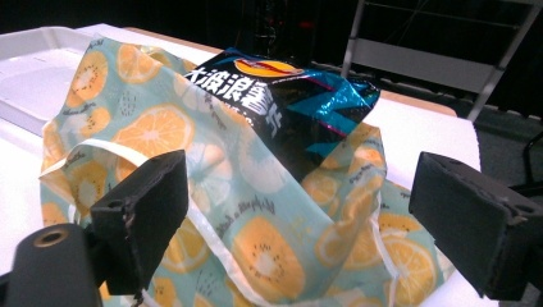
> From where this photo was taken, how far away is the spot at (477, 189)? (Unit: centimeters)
7.0
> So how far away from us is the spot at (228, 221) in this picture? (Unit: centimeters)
15.3
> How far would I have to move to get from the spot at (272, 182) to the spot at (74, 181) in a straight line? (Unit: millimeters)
133
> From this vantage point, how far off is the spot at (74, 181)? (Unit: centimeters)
18.0
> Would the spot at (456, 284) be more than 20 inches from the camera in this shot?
no
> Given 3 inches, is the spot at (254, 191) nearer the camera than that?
no
